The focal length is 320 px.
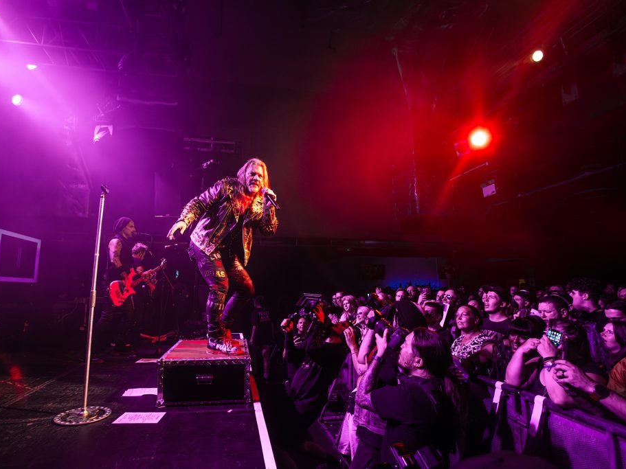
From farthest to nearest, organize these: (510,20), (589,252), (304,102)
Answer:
(589,252) > (304,102) > (510,20)

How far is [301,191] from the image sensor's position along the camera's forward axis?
11.0 m

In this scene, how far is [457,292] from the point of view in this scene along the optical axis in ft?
26.4

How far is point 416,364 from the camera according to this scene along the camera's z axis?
2.47 meters

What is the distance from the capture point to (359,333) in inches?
181

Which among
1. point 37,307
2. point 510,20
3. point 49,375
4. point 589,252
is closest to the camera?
point 49,375

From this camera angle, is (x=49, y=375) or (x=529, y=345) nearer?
(x=529, y=345)

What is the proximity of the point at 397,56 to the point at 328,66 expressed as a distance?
209 centimetres

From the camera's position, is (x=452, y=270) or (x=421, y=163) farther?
(x=452, y=270)

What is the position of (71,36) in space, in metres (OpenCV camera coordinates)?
(-5.14, -4.20, 6.60)

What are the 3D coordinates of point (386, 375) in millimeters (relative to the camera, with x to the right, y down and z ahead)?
(661, 1277, 2953)

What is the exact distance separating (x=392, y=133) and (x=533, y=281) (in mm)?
9405

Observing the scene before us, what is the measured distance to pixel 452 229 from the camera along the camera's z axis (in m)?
12.8

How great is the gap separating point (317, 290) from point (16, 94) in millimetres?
10768

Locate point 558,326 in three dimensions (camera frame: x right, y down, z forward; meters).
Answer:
(2.02, 0.76, 2.76)

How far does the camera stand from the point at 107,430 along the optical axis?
98.6 inches

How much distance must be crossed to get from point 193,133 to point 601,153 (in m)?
10.8

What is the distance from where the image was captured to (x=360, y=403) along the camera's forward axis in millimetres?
2805

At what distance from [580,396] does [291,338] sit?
12.3ft

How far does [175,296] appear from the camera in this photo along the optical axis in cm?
980

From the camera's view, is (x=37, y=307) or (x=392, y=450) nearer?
(x=392, y=450)

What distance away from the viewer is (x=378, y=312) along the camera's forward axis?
3.21m

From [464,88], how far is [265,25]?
5.11 m
